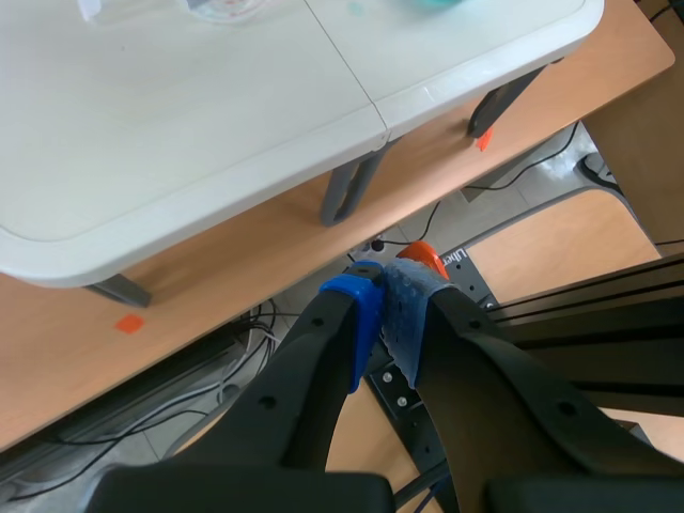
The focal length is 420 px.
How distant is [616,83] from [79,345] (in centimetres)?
85.5

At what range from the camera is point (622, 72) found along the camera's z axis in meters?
0.690

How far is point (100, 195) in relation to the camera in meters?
0.257

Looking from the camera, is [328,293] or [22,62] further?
[22,62]

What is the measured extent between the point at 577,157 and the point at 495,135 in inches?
43.76

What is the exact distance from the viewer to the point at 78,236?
249 millimetres

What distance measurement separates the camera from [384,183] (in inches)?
21.53

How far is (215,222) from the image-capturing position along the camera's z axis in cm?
28.4

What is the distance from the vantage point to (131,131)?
0.271 meters

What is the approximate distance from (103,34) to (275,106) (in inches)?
4.90

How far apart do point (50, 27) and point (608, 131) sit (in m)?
1.052

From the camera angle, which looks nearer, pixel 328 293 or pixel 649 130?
pixel 328 293

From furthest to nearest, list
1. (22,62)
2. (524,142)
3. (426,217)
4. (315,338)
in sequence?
(426,217) → (524,142) → (22,62) → (315,338)

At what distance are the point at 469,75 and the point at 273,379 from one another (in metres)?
0.330

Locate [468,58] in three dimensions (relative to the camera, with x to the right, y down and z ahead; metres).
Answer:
(0.099, -0.167, 0.337)

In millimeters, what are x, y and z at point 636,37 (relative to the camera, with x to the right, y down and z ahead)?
(498, -391, 712)

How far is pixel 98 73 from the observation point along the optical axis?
0.904ft

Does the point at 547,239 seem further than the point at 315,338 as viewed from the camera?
Yes

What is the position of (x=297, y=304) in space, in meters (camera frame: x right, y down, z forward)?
(-0.127, 0.102, 1.111)

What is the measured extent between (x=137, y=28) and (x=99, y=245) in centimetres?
15.7

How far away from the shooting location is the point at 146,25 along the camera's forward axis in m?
0.290

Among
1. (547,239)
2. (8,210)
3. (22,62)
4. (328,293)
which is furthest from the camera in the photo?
(547,239)

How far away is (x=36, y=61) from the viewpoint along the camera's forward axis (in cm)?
26.9
